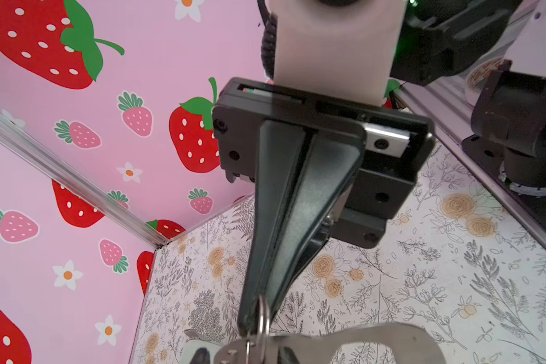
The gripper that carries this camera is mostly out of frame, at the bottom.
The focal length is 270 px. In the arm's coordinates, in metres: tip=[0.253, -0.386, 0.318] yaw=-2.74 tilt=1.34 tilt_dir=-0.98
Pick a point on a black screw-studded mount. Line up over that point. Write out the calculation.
Black screw-studded mount: at (389, 177)
Going straight down, the gripper lands: below the picture
Error right in the picture ≈ 0.070 m
Error up in the picture ≈ 0.069 m
Picture right, in the arm's axes = (cos(yaw), sin(yaw)) = (cos(-2.74), sin(-2.74)) = (-0.920, -0.391)
Picture up, in the arm's axes = (-sin(yaw), cos(yaw)) = (0.391, -0.920)
Move = error right · picture right + error up · picture up = 0.070 · (-0.920, -0.391) + 0.069 · (0.391, -0.920) = (-0.037, -0.091) m
Target = tip + move = (0.253, -0.386) + (-0.037, -0.091) = (0.216, -0.477) m
Distance to move = √((-0.037)² + (-0.091)²) = 0.098 m
Lined up before the move (within 0.02 m)? 0.098 ≥ 0.02, so no
